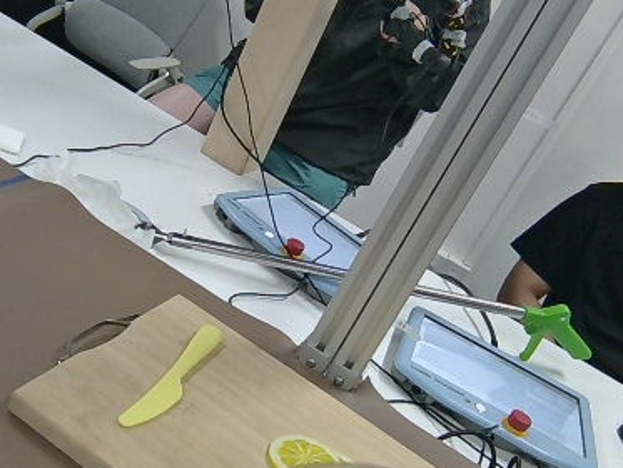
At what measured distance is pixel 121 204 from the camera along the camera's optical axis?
38.50 inches

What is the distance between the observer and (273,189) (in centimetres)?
136.9

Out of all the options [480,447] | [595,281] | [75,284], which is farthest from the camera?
[595,281]

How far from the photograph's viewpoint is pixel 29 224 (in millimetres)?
766

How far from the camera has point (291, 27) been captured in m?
1.34

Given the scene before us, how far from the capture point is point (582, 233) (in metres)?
1.68

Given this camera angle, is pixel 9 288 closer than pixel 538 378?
Yes

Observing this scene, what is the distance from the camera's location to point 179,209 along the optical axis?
1.20 metres

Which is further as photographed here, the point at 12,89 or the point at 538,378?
the point at 12,89

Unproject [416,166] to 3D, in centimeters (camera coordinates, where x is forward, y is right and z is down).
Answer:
(68.1, 9.1, -5.9)

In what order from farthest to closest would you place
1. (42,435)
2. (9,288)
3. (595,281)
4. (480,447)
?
(595,281), (480,447), (9,288), (42,435)

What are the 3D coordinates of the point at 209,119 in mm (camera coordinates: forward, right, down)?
(1690, -223, -250)

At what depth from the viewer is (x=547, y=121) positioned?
8.223ft

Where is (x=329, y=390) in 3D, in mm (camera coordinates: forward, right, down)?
(737, 17, 150)

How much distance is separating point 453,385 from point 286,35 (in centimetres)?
67.1

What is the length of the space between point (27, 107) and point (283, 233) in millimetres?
480

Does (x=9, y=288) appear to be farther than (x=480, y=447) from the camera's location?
No

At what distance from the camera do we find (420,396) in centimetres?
102.0

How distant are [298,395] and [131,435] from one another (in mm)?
184

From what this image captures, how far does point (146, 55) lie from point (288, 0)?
123.4 centimetres

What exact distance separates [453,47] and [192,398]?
35.53 inches

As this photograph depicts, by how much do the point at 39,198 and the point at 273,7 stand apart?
672 mm

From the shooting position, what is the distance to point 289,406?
67.3 cm
